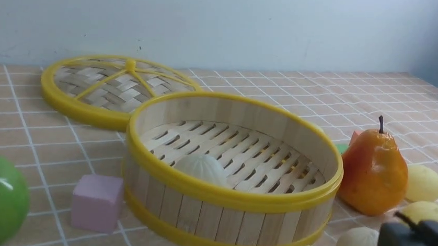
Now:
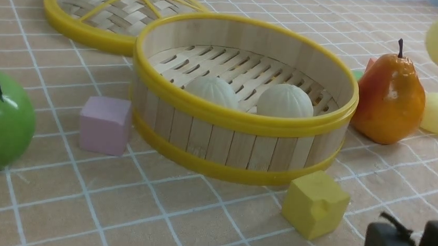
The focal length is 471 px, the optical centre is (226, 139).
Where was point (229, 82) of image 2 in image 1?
[218, 157]
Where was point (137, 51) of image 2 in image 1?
[130, 129]
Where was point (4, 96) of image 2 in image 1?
[0, 180]
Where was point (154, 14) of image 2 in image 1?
[147, 91]
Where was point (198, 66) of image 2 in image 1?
[188, 141]
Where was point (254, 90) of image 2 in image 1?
[243, 164]
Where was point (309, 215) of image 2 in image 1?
out of view
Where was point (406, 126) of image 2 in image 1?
[391, 198]
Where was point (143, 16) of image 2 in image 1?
[137, 93]
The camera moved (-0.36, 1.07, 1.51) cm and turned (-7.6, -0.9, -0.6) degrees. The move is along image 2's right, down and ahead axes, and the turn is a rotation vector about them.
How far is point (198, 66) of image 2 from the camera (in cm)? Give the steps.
Same point in image 1: (188, 141)
Lens distortion: small
Without the rotation = (188, 141) rotated by (7.6, 0.9, 0.6) degrees = (195, 78)
Parallax in y = 78 - 66 = 12 px
Pixels from centre = 78 - 139 = -61 px
Depth = (focal length × move down - pixels from centre × move ahead) / parallax = (471 × 1.07 - (-61) × 1.51) / 12 = (503.97 - (-92.11)) / 12 = 596.08 / 12 = 49.7 cm
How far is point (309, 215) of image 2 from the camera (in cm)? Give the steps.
Same point in image 1: out of view, so can't triangulate
Estimated depth ≈ 34.9 cm
